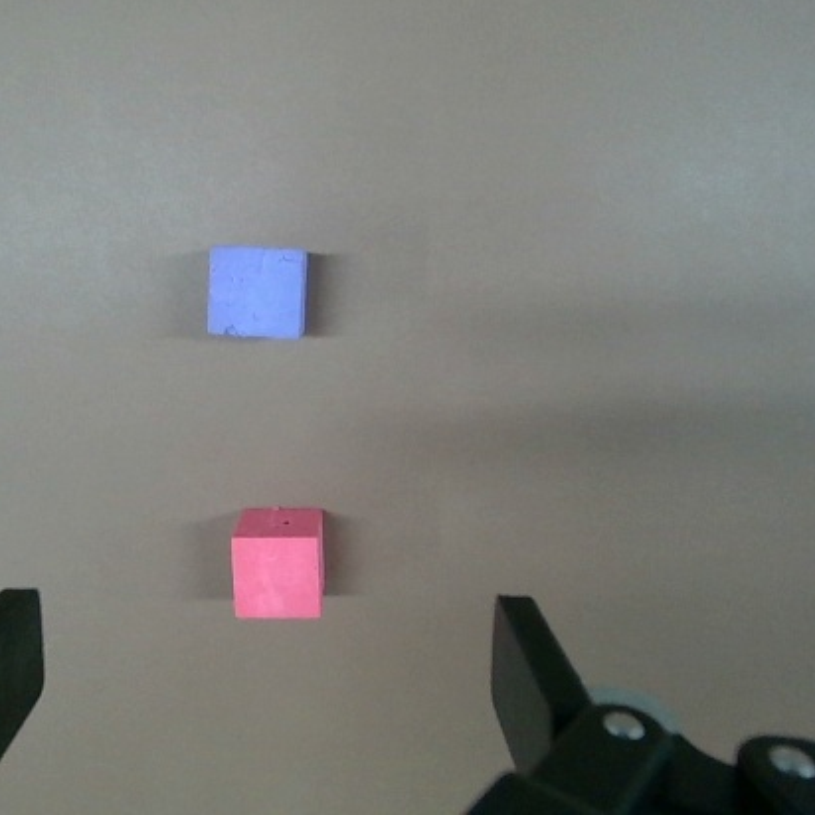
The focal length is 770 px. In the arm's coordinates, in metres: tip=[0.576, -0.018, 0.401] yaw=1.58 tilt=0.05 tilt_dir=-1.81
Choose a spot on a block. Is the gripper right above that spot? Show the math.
Block: pixel (277, 543)
Spot straight below the gripper: (330, 390)
Error right in the image: about -0.036 m
Error up in the image: about -0.097 m
Image right, in the arm's axes = (cos(yaw), sin(yaw)) = (cos(1.58), sin(1.58)) = (-0.009, 1.000)
Image up, in the arm's axes = (-sin(yaw), cos(yaw)) = (-1.000, -0.009)
Move = error right * image right + error up * image up = -0.036 * (-0.009, 1.000) + (-0.097) * (-1.000, -0.009) = (0.097, -0.035) m
Goal = tip + move = (0.576, -0.018) + (0.097, -0.035) = (0.673, -0.053) m
Length of the move = sqrt(0.097^2 + (-0.035)^2) = 0.103 m
Lined up (within 0.02 m)? 0.103 >= 0.02, so no
